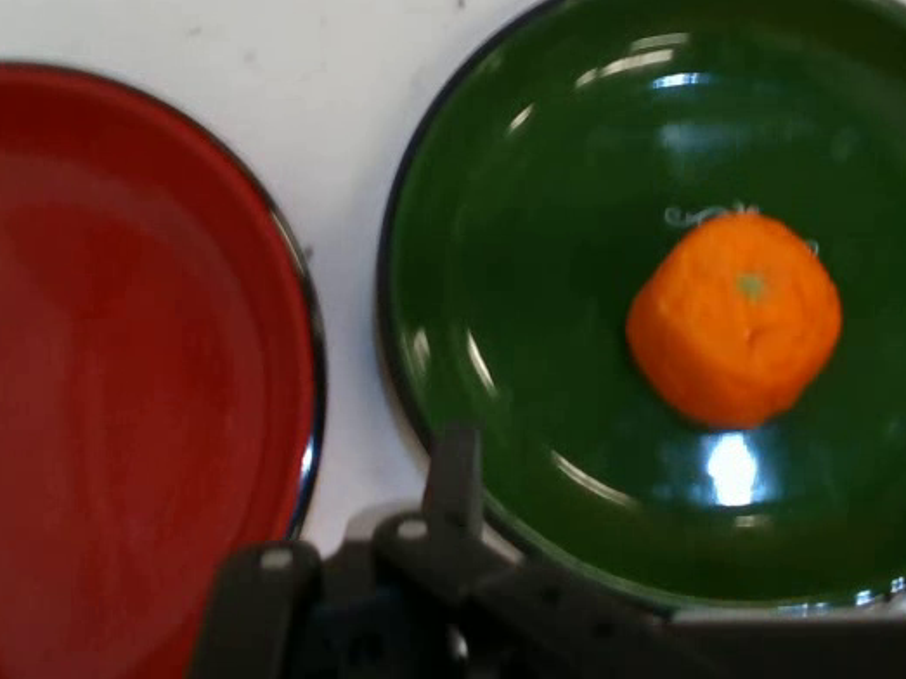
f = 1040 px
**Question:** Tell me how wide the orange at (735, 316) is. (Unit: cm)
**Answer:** 5.7 centimetres

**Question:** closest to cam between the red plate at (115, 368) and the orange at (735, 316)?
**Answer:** the orange

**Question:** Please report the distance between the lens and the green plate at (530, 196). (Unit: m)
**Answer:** 0.376 metres

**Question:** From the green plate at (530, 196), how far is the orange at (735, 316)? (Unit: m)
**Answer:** 0.096 metres

